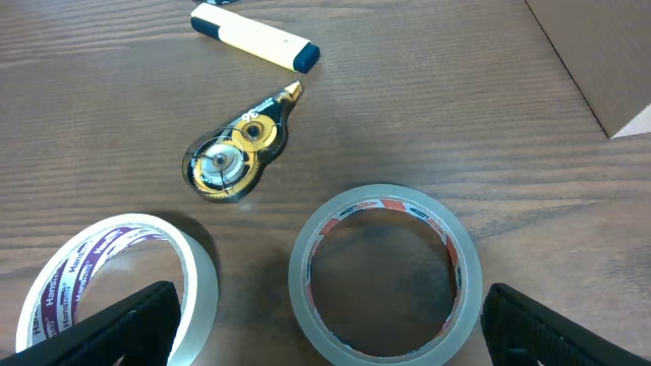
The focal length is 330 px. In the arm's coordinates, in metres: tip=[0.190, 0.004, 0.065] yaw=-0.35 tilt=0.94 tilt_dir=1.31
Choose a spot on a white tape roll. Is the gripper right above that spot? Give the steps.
White tape roll: at (378, 196)
Where the gripper would land: (344, 323)
Offset right in the picture ~ 0.021 m
Offset up in the picture ~ 0.063 m
Picture right, in the arm's axes = (cos(yaw), sin(yaw)) = (cos(-0.35), sin(-0.35)) = (0.939, -0.343)
Picture up, in the arm's axes = (-sin(yaw), cos(yaw)) = (0.343, 0.939)
Move = offset right * picture right + offset up * picture up = 0.021 * (0.939, -0.343) + 0.063 * (0.343, 0.939) = (0.041, 0.052) m
New position = tip + move = (0.190, 0.004) + (0.041, 0.052) = (0.231, 0.056) m
Distance to move = sqrt(0.041**2 + 0.052**2) = 0.066 m
Lined up (within 0.02 m)? 0.066 >= 0.02, so no
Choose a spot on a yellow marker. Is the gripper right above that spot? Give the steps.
Yellow marker: at (275, 45)
Where the gripper would land: (344, 323)
Offset right in the picture ~ -0.046 m
Offset up in the picture ~ 0.188 m
Picture right, in the arm's axes = (cos(yaw), sin(yaw)) = (cos(-0.35), sin(-0.35)) = (0.939, -0.343)
Picture up, in the arm's axes = (-sin(yaw), cos(yaw)) = (0.343, 0.939)
Move = offset right * picture right + offset up * picture up = -0.046 * (0.939, -0.343) + 0.188 * (0.343, 0.939) = (0.021, 0.192) m
New position = tip + move = (0.190, 0.004) + (0.021, 0.192) = (0.211, 0.196) m
Distance to move = sqrt(0.021**2 + 0.192**2) = 0.193 m
Lined up (within 0.02 m)? 0.193 >= 0.02, so no
